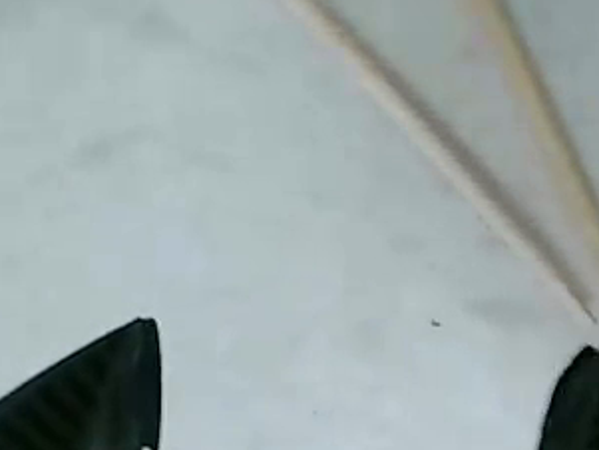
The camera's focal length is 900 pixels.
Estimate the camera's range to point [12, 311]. ~22.1 cm
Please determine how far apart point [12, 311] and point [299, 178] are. ~8.0 cm
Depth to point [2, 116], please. ~20.4 cm
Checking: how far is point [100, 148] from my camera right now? ~21.4 cm
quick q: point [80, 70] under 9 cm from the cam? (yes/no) no
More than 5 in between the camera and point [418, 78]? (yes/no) yes
